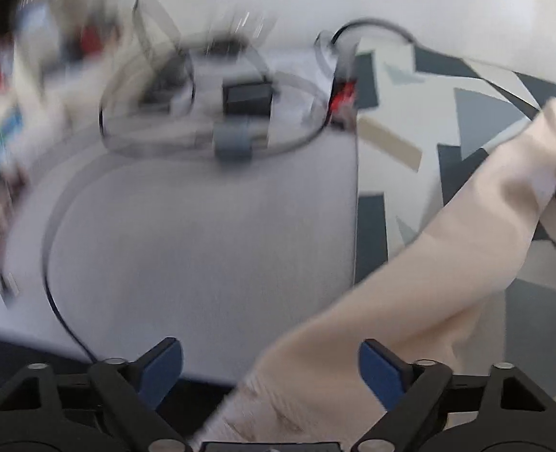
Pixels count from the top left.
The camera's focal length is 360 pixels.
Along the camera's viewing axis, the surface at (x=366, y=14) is 46.1 centimeters out.
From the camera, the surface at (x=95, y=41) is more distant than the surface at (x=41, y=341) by 19.4 centimeters.
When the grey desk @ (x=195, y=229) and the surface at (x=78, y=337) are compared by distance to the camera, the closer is the surface at (x=78, y=337).
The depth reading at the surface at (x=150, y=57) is 49.2 centimeters.
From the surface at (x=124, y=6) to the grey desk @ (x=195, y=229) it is 47.8 centimeters.
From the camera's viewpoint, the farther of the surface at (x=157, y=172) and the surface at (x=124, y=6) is the surface at (x=124, y=6).
